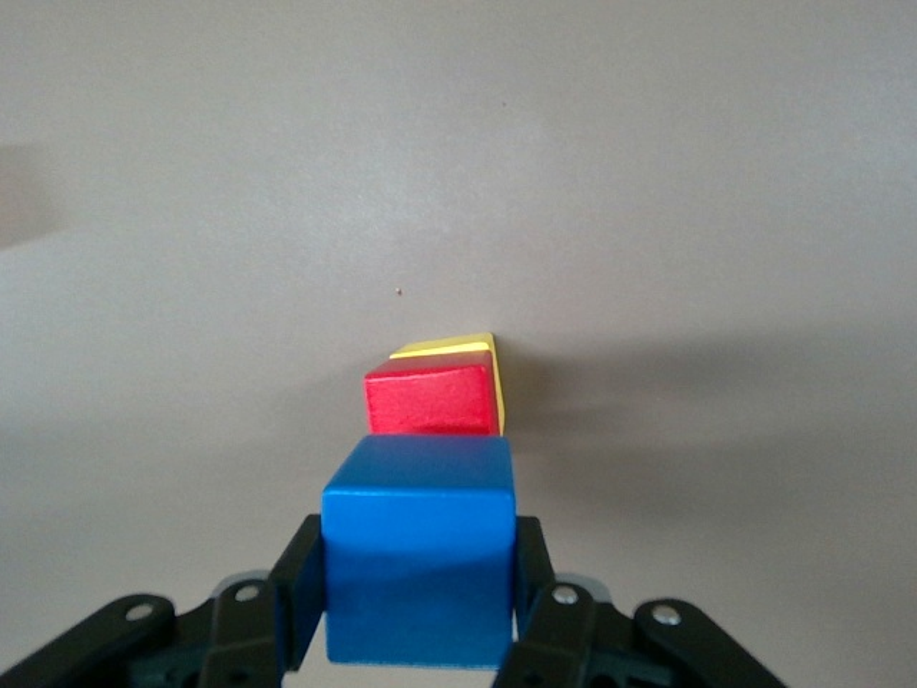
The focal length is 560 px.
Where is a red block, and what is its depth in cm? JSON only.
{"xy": [419, 394], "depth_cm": 21.8}
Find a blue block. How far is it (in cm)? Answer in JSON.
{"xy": [419, 508], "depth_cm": 13.5}
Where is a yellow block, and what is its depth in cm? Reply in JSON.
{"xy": [469, 343], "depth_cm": 28.3}
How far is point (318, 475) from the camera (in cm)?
33.1
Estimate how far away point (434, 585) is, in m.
0.136
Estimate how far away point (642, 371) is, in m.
0.305
